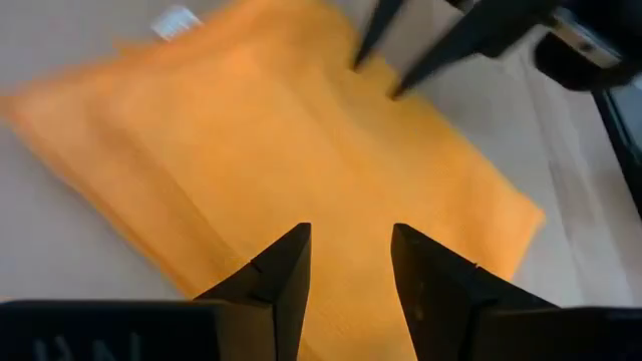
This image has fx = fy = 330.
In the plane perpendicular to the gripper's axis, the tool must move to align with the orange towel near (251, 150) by 1.7 in to the left and 0.7 in up.
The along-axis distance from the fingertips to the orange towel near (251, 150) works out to 1.9 in.
